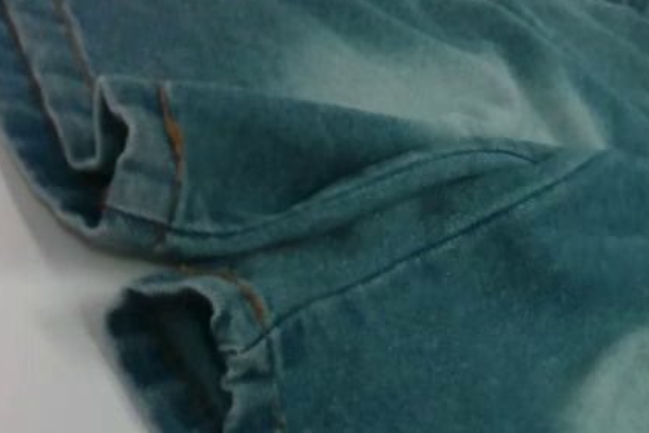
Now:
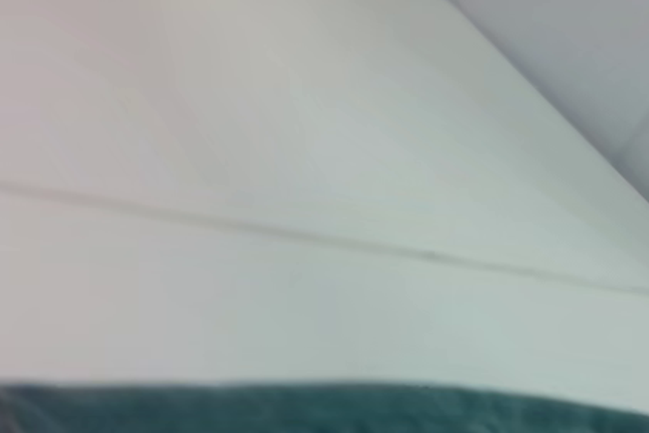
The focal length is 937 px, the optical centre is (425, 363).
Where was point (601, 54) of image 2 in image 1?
out of view
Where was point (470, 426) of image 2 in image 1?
out of view
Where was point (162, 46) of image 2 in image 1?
out of view
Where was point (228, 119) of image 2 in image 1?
out of view
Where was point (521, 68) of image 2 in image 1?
out of view
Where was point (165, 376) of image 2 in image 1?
out of view
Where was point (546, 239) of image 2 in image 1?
out of view
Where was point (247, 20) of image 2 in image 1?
out of view
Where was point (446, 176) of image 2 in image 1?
out of view
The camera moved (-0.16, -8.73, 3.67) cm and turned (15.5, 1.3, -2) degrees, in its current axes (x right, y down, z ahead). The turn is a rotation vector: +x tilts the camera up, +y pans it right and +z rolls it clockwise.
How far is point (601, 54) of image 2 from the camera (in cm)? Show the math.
Same point in image 1: out of view, so can't triangulate
Depth by eye ≈ 110.7 cm
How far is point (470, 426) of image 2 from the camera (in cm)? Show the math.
Same point in image 1: out of view, so can't triangulate
Depth by eye ≈ 44.9 cm
